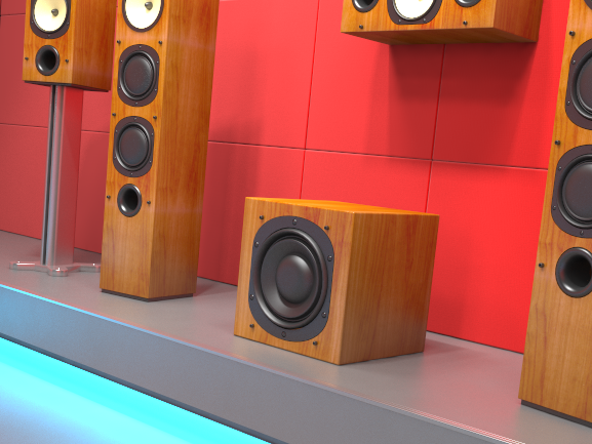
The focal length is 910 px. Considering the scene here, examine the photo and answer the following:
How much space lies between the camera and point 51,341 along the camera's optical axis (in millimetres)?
2601

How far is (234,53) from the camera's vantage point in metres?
3.24

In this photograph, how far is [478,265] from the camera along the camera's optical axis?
8.40ft

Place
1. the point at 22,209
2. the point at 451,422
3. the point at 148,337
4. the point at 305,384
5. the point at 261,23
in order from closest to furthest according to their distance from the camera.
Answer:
the point at 451,422 < the point at 305,384 < the point at 148,337 < the point at 261,23 < the point at 22,209

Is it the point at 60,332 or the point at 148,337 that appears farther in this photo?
the point at 60,332

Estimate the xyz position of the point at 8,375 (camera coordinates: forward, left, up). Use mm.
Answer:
(2675, 856, -458)

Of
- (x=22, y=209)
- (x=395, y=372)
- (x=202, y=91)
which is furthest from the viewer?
(x=22, y=209)

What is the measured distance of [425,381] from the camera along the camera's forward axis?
203 cm

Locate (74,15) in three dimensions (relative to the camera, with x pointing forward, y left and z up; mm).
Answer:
(3009, 723, 670)

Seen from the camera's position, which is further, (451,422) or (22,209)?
(22,209)

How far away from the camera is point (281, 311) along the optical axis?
223 cm

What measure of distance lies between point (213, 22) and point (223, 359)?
118cm

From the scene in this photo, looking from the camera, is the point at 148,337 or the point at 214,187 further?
the point at 214,187

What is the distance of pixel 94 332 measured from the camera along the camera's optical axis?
2459 mm

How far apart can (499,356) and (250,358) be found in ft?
2.34

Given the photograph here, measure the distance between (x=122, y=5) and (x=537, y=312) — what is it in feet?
5.16

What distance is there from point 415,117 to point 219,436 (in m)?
1.10

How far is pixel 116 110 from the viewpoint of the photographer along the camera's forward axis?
2773 millimetres

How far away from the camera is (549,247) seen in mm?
1862

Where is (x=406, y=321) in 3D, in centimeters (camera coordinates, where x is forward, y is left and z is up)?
(229, -28, -25)

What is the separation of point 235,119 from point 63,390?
3.81ft

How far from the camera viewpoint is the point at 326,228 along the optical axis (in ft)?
6.97

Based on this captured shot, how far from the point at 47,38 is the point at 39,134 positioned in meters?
1.11
